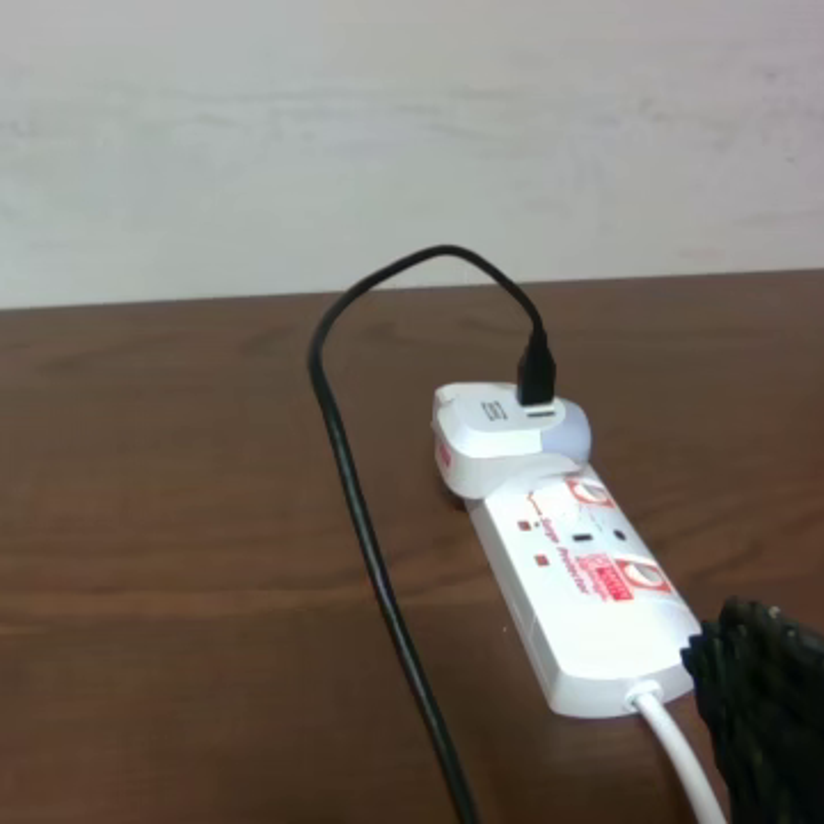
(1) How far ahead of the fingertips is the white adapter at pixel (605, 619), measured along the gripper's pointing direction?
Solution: About 15.1 cm
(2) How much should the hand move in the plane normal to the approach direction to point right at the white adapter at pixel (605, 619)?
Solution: Right by 10.9 cm, down by 11.8 cm
